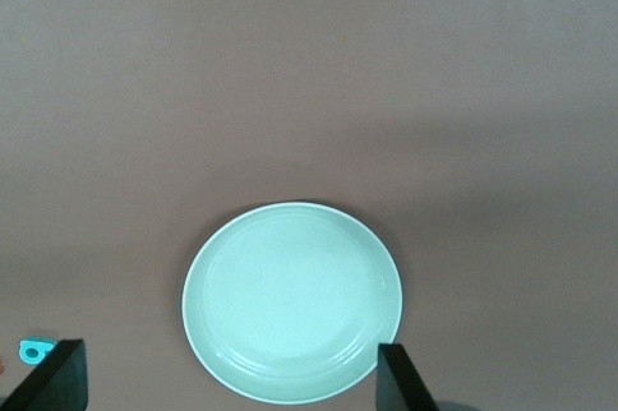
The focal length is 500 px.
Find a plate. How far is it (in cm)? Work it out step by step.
Position in the image: (293, 290)
Endpoints: (183, 303), (401, 303)
Apparent size = 401 − 183 = 218 px
True size ≈ 19.6 cm
Distance = focal length × true size / apparent size = 500 × 19.6 / 218 = 45.0 cm
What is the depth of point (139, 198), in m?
0.44
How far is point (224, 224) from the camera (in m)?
0.45
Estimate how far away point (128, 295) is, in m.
0.46
